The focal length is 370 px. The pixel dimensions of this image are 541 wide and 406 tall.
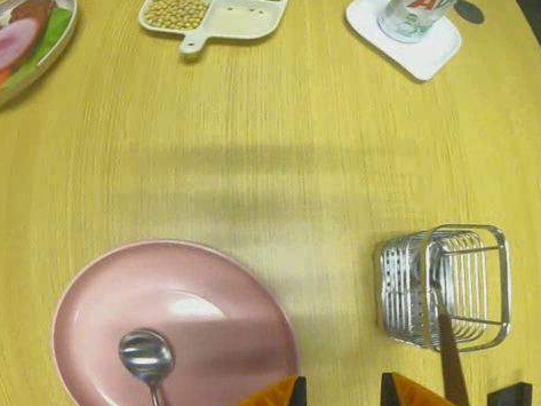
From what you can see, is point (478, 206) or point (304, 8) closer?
point (478, 206)

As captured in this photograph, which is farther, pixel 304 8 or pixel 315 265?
pixel 304 8

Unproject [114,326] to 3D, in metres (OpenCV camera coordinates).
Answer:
(-0.133, 0.110, 0.276)

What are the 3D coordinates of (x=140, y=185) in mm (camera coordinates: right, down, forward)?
(-117, -19, 321)

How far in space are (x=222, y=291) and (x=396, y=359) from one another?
6.90 inches

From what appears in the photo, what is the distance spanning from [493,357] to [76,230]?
0.44 meters

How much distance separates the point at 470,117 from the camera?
38.7 centimetres

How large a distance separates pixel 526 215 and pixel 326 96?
27.6 cm

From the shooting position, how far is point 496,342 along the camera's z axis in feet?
0.70

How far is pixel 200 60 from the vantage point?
36.3cm

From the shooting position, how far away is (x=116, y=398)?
25.9 cm

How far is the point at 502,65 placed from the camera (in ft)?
1.39

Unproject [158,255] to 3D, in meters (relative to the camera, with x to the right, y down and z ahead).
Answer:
(-0.090, 0.045, 0.287)

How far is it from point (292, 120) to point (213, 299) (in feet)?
0.66

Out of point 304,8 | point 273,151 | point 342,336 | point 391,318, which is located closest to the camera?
point 391,318

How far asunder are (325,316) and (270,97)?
24.2cm

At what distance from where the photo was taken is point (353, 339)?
0.30 metres

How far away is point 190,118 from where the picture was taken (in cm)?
34.4

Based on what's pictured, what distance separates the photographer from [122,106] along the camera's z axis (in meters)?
0.34

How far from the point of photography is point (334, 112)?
36.5 cm

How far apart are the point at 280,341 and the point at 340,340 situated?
0.06 m

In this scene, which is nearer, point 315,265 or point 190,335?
point 190,335

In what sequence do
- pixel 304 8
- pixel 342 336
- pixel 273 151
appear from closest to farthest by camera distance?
pixel 342 336
pixel 273 151
pixel 304 8
